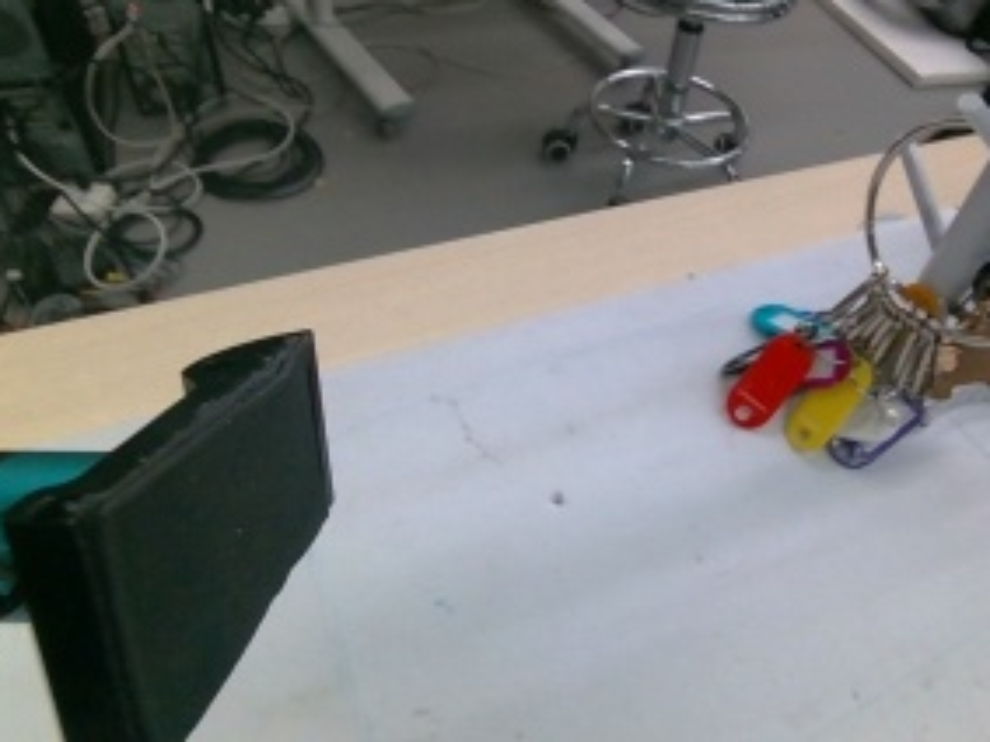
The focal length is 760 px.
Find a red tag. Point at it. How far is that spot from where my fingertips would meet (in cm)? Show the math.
Where the fingertips would meet: pixel (677, 372), depth ≈ 11.4 cm
Red tag: pixel (774, 376), depth ≈ 33.1 cm
Forward = object depth - fingertip depth = 33.1 - 11.4 = 21.7 cm
Right of the fingertips ≈ 6.1 cm
Down from the fingertips ≈ 1.6 cm
Total distance = sqrt(forward^2 + right^2 + down^2) = sqrt(21.7^2 + 6.1^2 + 1.6^2) = 22.6 cm
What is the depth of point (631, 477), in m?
0.31
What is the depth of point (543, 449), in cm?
31.3
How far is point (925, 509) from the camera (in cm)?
32.2
